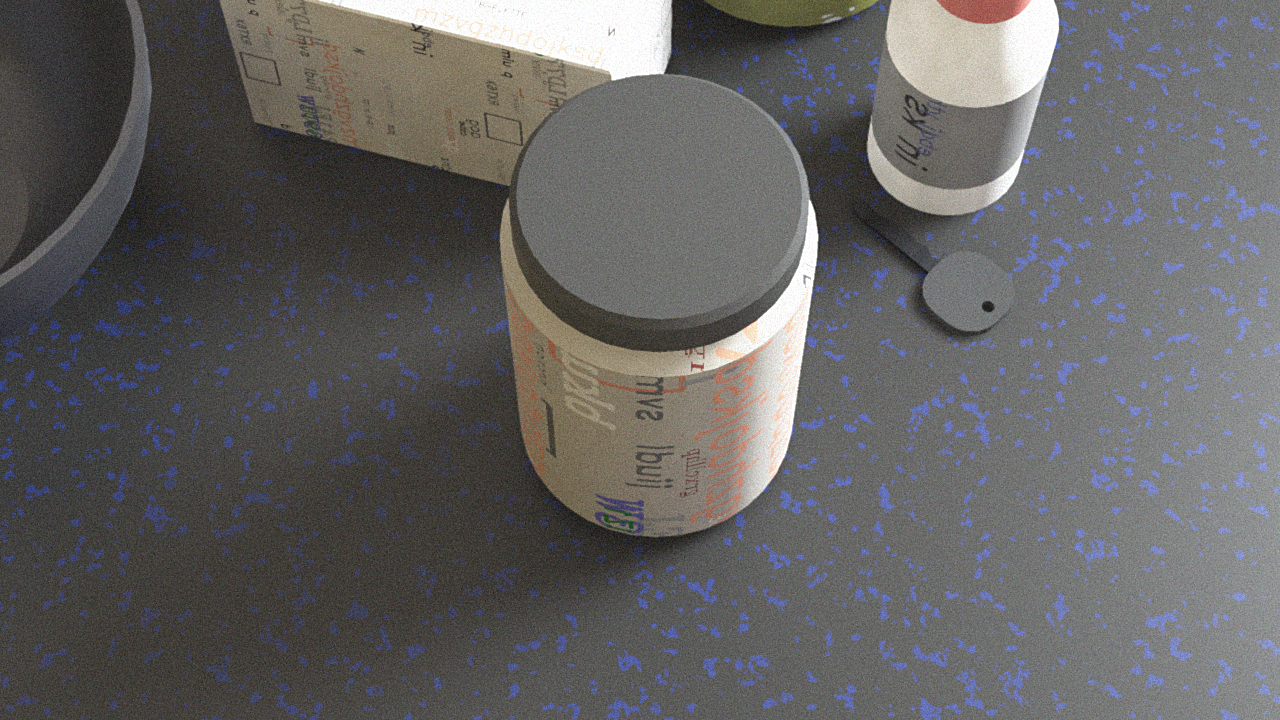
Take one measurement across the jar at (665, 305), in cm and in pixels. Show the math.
True size ≈ 7.5 cm
Opposite edges: (507, 305), (809, 305)
Apparent size = 809 - 507 = 302 px
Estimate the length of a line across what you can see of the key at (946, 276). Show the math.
True size ≈ 5.9 cm
Opposite edges: (853, 201), (1000, 319)
Apparent size = √((1000 - 853)² + (319 - 201)²) = 189 px
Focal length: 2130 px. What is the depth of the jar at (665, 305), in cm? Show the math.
Depth = focal length × true size / apparent size = 2130 × 7.5 / 302 = 52.9 cm
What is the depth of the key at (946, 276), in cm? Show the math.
Depth = focal length × true size / apparent size = 2130 × 5.9 / 189 = 66.5 cm
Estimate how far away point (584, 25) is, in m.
0.60
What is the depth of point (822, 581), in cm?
60.4
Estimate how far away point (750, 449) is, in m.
0.57
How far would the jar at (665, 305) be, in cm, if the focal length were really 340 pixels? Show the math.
Depth = focal length × true size / apparent size = 340 × 7.5 / 302 = 8.4 cm
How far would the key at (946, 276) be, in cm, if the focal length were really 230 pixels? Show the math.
Depth = focal length × true size / apparent size = 230 × 5.9 / 189 = 7.2 cm
